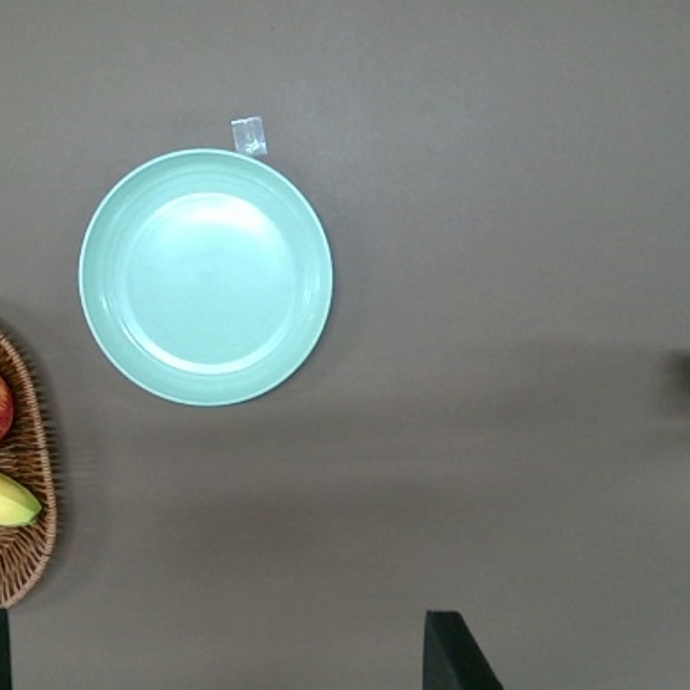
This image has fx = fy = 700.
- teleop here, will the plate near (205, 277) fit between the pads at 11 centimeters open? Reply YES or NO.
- NO
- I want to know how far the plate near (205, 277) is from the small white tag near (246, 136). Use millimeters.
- approx. 114 millimeters
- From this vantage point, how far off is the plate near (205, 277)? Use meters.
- approx. 0.557 meters
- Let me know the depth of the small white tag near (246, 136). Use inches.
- approx. 21.3 inches
